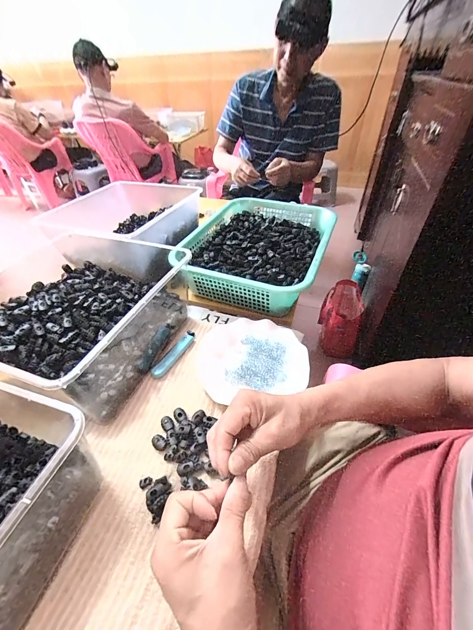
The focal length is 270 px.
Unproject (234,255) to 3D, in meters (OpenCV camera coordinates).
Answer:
(-0.005, -0.135, 0.611)

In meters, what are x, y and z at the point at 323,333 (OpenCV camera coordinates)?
(0.337, 0.070, 1.033)

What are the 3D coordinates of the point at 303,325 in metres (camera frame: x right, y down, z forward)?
(0.293, 0.045, 1.179)

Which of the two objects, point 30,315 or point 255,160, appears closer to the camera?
point 30,315

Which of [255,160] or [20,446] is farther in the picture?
[255,160]

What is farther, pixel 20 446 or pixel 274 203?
pixel 274 203

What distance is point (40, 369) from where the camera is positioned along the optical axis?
0.391 metres

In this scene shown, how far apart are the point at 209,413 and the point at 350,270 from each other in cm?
145.8

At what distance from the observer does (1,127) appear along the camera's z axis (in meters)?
1.937

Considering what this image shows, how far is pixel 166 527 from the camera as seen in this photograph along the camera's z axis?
222 mm

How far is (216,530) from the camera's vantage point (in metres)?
0.227

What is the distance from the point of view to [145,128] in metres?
1.718

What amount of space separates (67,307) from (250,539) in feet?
1.416

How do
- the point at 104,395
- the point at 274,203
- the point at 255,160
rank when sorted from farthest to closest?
the point at 255,160
the point at 274,203
the point at 104,395

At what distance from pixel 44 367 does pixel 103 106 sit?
5.818 feet

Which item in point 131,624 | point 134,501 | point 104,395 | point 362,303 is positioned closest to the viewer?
point 131,624

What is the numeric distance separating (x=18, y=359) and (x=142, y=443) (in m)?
0.222

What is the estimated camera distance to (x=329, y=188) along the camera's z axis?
2171 mm

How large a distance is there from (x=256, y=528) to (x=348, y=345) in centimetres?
84.3

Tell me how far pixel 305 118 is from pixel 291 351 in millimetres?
1040

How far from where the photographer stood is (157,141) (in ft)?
5.845

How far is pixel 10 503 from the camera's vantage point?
0.880ft

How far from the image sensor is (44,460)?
0.990 ft
